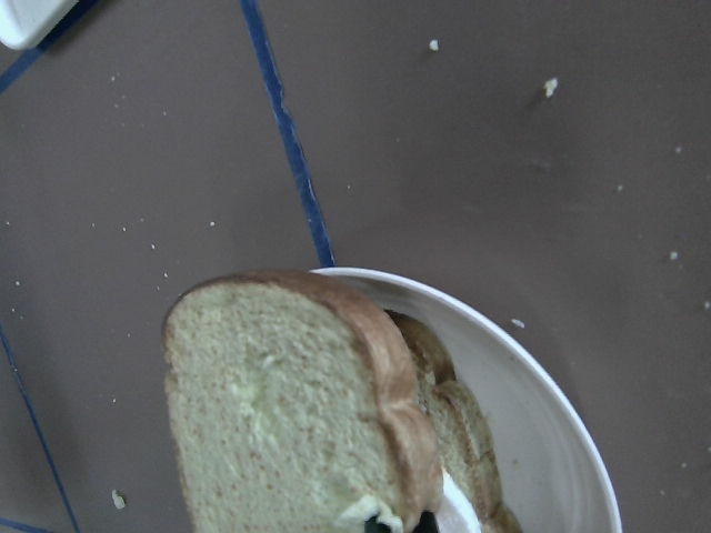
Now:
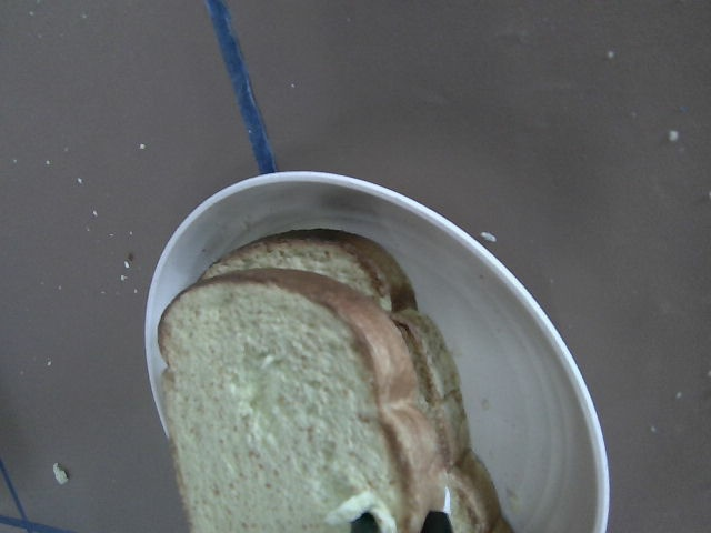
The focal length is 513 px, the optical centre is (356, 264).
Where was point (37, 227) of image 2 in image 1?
[110, 283]
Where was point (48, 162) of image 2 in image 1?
[124, 229]
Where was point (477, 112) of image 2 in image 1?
[508, 223]
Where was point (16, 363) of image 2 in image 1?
[83, 399]
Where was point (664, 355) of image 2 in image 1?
[670, 432]
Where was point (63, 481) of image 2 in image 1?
[121, 506]
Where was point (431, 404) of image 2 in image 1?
[469, 465]
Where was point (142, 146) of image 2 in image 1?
[212, 223]
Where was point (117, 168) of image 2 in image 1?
[188, 240]
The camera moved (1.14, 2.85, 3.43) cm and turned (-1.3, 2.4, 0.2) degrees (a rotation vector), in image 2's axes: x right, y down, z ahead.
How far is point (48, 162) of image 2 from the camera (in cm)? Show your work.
In image 1: (124, 229)
Lens distortion: small
Corrected for the turn = (124, 229) rotated by (1.3, -2.4, -0.2) degrees = (97, 217)
Shift in y = 217 - 162 = 55 px
Pixels from centre = 217 - 264 = -47 px
Depth = (focal length × move down - pixels from centre × move ahead) / shift = (513 × 2.85 - (-47) × 3.43) / 55 = (1462.05 - (-161.21)) / 55 = 1623.26 / 55 = 29.5 cm
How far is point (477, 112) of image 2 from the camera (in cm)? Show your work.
In image 1: (508, 223)
Lens distortion: small
Corrected for the turn = (508, 223) rotated by (1.3, -2.4, -0.2) degrees = (485, 211)
Shift in y = 211 - 112 = 99 px
Pixels from centre = 211 - 264 = -53 px
Depth = (focal length × move down - pixels from centre × move ahead) / shift = (513 × 2.85 - (-53) × 3.43) / 99 = (1462.05 - (-181.79)) / 99 = 1643.84 / 99 = 16.6 cm
